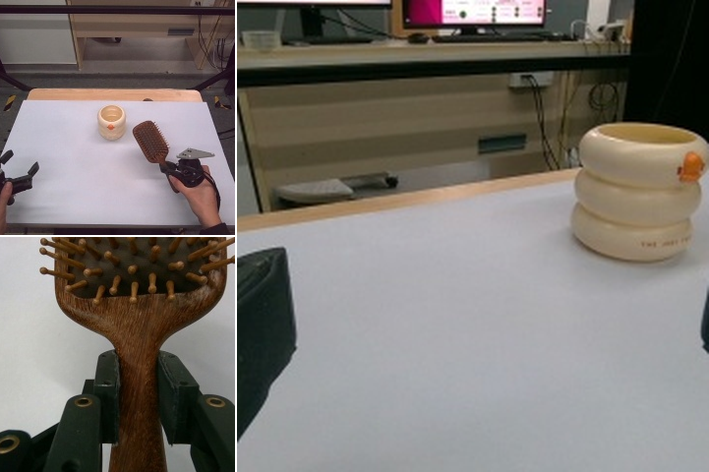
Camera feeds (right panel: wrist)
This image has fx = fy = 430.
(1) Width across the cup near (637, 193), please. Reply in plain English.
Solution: The true width of the cup near (637, 193) is 10.0 centimeters.
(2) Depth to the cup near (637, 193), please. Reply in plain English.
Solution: The z-distance from the camera to the cup near (637, 193) is 33.2 centimeters.
